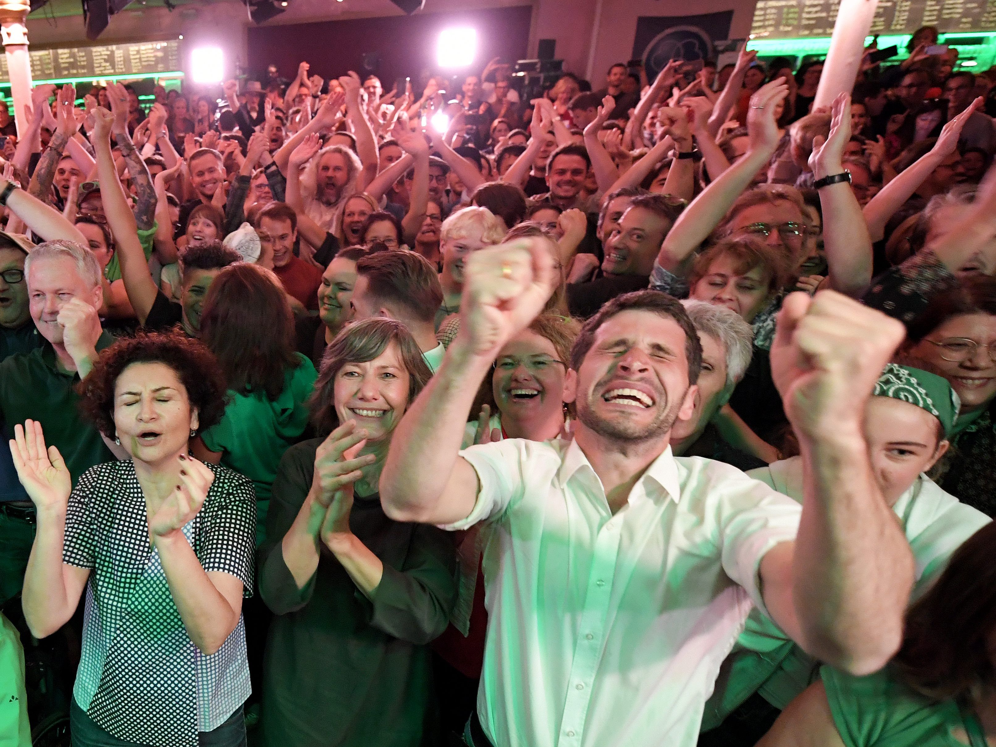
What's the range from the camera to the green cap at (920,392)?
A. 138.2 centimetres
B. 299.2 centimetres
A

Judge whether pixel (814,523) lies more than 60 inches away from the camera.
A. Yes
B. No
B

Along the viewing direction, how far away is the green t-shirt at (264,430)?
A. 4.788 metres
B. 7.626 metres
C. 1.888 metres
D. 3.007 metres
C

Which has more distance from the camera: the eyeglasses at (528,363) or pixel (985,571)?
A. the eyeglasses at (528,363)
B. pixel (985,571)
A

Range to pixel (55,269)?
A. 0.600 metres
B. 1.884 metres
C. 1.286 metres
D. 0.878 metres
B

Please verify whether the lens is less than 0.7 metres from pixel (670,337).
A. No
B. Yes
A

